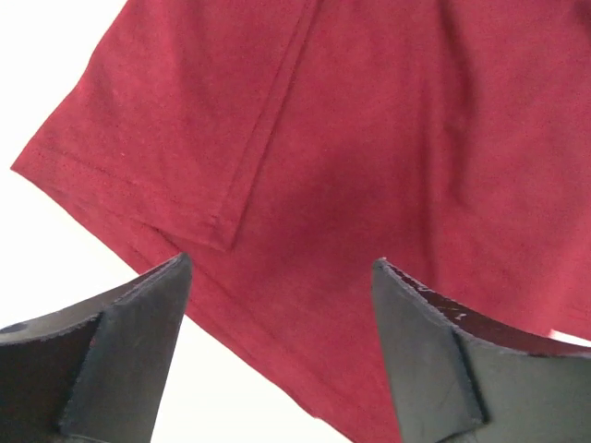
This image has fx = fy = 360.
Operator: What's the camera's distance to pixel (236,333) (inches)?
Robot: 9.4 inches or so.
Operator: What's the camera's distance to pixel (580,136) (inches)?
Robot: 8.4 inches or so.
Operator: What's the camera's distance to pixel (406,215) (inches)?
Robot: 9.5 inches or so.
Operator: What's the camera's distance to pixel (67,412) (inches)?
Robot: 2.8 inches or so.
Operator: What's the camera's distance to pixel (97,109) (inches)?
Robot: 8.6 inches or so.
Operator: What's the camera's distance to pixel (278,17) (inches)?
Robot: 8.7 inches or so.
